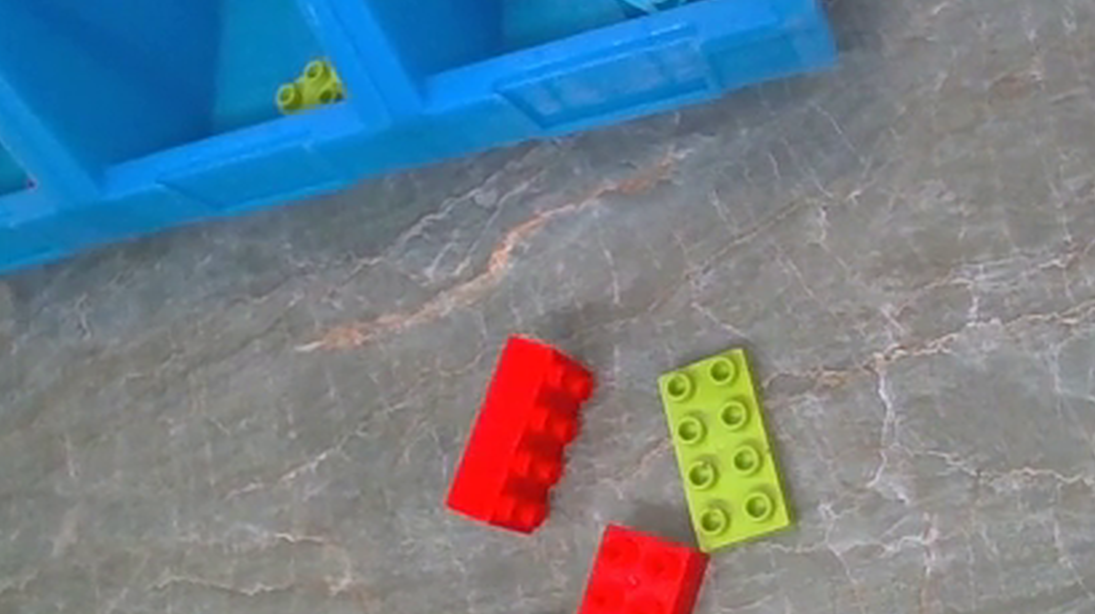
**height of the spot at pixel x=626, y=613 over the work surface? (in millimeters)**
18 millimetres.

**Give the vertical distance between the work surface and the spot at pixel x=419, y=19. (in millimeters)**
60 millimetres.

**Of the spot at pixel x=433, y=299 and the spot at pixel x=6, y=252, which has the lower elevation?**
The spot at pixel x=433, y=299.

